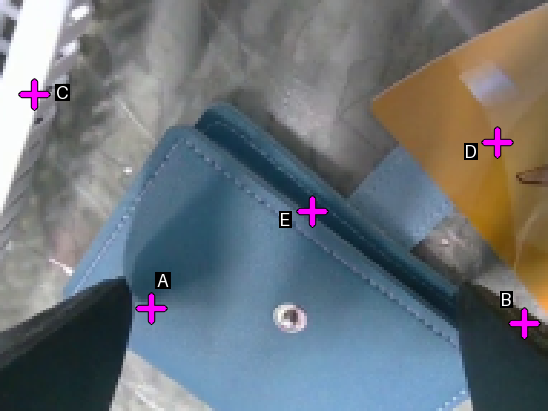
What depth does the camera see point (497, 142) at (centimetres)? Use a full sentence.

The distance between the lens and point (497, 142) is 13.1 centimetres.

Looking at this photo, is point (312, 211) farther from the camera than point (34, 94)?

yep

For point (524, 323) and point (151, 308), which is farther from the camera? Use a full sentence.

Given point (524, 323) and point (151, 308), the farther one from the lens is point (151, 308).

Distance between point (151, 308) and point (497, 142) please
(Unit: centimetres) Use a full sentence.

Measured in 3D, the distance from point (151, 308) to point (497, 142) is 9.9 centimetres.

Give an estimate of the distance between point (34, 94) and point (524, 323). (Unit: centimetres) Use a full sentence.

The distance separating point (34, 94) and point (524, 323) is roughly 9.9 centimetres.

